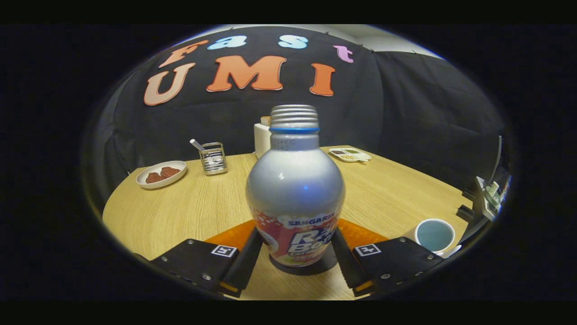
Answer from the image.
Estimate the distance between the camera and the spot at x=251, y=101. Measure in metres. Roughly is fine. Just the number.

0.49

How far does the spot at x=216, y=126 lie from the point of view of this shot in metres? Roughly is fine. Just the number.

0.48

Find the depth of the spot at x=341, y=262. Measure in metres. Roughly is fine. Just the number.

0.08

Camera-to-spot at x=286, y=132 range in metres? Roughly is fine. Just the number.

0.08

